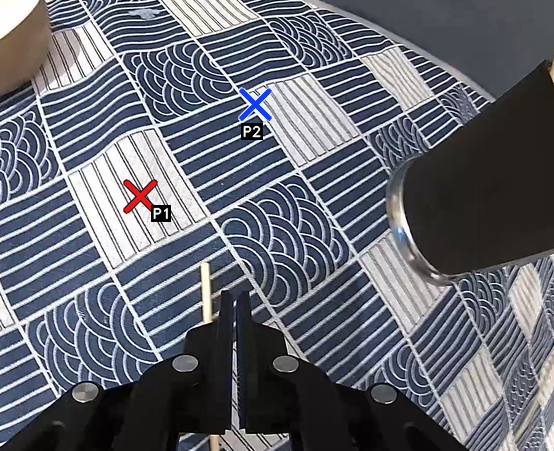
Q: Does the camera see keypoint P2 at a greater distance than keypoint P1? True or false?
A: true
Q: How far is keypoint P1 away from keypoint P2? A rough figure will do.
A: 113 millimeters
